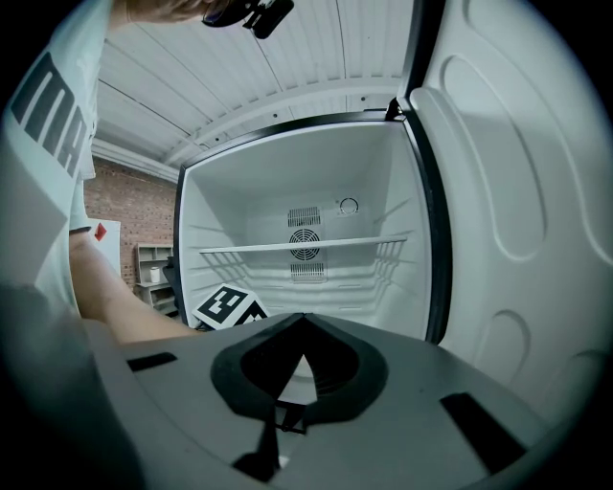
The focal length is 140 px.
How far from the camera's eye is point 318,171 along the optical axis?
26.4 cm

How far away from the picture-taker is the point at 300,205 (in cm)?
38.4

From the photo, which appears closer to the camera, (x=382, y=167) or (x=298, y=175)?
(x=382, y=167)

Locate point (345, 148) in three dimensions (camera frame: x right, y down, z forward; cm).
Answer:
(6.5, -14.7, 19.9)

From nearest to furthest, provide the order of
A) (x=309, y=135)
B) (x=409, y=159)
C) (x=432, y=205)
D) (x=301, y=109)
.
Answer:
(x=432, y=205)
(x=409, y=159)
(x=309, y=135)
(x=301, y=109)

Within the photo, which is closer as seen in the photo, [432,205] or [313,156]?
[432,205]

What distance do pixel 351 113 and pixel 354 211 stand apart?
23.0 cm

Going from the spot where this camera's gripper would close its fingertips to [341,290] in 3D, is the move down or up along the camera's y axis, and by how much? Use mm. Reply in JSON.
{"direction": "down", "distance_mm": 74}

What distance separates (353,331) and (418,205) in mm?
159

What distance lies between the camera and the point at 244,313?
152 millimetres

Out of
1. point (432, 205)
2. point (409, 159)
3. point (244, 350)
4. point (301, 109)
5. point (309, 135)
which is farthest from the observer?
point (301, 109)

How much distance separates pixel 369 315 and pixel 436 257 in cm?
28.5

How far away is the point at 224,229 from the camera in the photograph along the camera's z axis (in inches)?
12.72

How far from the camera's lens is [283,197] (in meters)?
0.378

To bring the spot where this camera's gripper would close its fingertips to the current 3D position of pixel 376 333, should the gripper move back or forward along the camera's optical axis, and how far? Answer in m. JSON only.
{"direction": "back", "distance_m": 0.038}

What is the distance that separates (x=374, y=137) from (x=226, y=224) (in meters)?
0.350

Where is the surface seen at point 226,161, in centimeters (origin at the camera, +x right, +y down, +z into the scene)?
(-13.4, -14.0, 21.3)

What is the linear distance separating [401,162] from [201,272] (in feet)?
1.266

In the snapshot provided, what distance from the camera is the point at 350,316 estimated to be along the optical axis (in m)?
0.352

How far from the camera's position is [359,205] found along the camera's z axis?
1.151 ft

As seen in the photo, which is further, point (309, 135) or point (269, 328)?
point (309, 135)

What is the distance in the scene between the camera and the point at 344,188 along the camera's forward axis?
0.332 metres

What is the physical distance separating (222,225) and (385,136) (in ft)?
1.197

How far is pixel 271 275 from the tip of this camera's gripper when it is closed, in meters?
0.305

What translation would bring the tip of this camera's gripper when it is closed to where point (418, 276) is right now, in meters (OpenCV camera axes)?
(0.150, -0.010, 0.044)

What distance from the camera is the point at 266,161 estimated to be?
22.7 cm

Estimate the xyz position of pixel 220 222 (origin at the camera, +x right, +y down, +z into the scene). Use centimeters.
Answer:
(-19.6, -4.6, 31.1)
